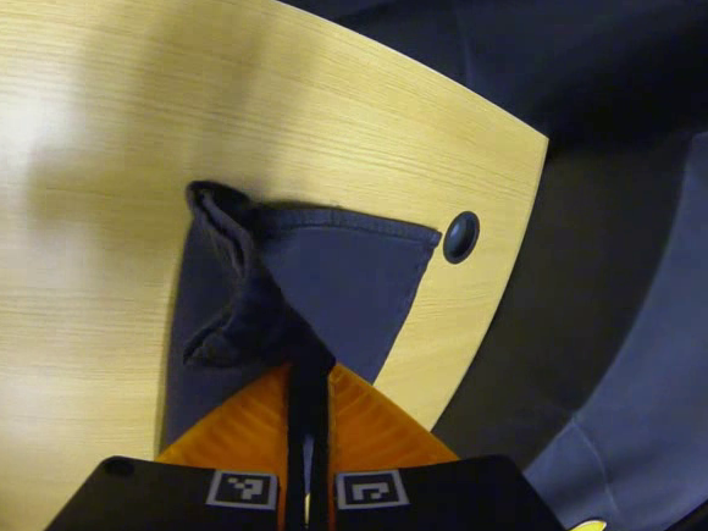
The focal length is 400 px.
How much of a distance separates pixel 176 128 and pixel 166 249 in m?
0.07

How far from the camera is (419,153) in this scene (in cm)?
26.7

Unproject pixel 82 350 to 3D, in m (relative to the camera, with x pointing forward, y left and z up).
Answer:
(0.183, 0.154, -0.064)

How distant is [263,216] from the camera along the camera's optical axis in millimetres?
209

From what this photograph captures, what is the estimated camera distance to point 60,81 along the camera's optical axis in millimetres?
119

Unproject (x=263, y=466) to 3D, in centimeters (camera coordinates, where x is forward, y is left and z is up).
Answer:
(8.4, 2.1, -5.8)

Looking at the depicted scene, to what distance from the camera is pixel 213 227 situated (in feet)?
0.59

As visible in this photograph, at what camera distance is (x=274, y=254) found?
22.1 centimetres

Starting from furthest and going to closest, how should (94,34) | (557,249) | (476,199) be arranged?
(557,249), (476,199), (94,34)

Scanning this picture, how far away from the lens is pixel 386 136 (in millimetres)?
242

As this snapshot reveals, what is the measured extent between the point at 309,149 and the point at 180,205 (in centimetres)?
8.2

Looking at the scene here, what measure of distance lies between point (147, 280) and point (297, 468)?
0.15m

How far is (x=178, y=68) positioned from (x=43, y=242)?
0.12m

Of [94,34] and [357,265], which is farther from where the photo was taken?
[357,265]

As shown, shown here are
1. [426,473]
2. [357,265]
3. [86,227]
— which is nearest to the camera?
[426,473]

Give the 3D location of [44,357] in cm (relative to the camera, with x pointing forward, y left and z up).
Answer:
(16.9, 17.4, -7.0)

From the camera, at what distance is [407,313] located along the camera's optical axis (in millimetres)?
335

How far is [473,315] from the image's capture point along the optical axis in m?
0.42

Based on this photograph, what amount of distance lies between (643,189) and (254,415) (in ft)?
1.31

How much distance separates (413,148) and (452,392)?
0.39 metres

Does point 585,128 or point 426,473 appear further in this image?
point 585,128

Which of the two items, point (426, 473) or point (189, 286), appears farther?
point (189, 286)

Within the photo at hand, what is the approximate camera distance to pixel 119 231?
6.72 inches
